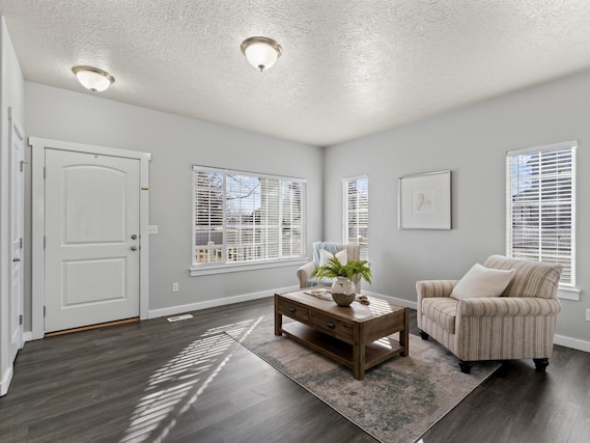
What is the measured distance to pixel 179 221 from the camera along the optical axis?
13.7 ft

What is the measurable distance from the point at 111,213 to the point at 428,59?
12.5 feet

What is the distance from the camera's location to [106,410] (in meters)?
2.04

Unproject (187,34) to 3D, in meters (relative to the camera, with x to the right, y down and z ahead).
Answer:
(-0.85, -1.47, 2.40)

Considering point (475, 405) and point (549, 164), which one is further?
point (549, 164)

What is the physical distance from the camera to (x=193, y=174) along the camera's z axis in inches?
168

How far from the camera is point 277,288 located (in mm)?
5156

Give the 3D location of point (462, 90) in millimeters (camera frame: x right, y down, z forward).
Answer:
(1872, -1455, 3288)

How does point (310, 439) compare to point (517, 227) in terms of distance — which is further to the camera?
point (517, 227)

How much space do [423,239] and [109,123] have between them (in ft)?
14.2

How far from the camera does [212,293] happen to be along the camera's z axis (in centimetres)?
445

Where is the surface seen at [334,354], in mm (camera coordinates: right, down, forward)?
(343, 1147, 2587)

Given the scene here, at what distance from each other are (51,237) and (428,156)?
4.71m

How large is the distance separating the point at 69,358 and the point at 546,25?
4813mm

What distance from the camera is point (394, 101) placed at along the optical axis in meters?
3.59

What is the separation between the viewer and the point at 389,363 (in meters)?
2.61

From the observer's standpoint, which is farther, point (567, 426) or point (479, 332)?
point (479, 332)

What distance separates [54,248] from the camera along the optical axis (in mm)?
3364

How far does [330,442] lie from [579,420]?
160 cm

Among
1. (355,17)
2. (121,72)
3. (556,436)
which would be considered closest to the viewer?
(556,436)

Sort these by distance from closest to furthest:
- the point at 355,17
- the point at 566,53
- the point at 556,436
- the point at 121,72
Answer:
the point at 556,436 < the point at 355,17 < the point at 566,53 < the point at 121,72

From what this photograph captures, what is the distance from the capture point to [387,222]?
4.67 metres

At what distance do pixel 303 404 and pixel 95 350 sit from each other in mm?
2195
